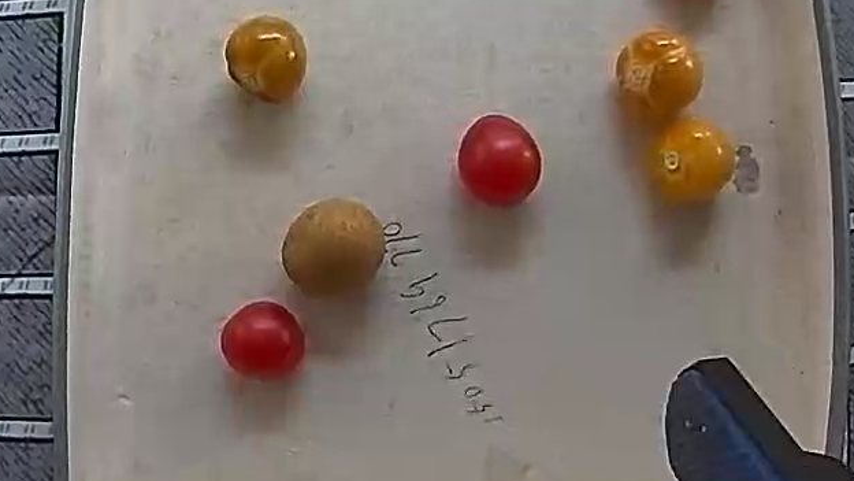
the red tomato at pixel (497, 158) real width: 22 millimetres
sensor-to-red tomato at pixel (497, 158) distance: 214 millimetres
camera range to the shallow beige tray: 219 millimetres
est. distance the shallow beige tray at pixel (474, 413) to the red tomato at pixel (497, 158): 71 millimetres
